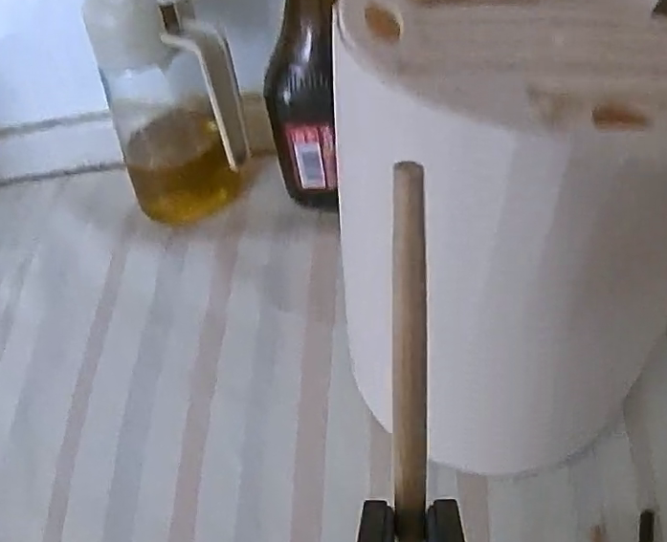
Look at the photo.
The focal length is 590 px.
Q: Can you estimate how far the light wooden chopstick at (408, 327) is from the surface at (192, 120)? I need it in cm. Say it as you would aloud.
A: twenty-five centimetres
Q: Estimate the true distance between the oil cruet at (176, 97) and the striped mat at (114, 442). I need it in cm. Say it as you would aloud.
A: nineteen centimetres
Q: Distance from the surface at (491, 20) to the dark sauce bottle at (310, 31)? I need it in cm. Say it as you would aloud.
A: fifteen centimetres
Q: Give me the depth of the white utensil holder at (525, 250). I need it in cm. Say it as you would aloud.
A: fourteen centimetres
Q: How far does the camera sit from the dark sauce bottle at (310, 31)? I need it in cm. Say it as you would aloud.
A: twenty-eight centimetres
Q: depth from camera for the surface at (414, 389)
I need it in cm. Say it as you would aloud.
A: twelve centimetres
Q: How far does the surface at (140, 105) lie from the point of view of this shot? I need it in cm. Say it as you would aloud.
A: thirty-one centimetres
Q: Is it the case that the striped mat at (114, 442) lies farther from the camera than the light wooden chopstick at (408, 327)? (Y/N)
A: Y
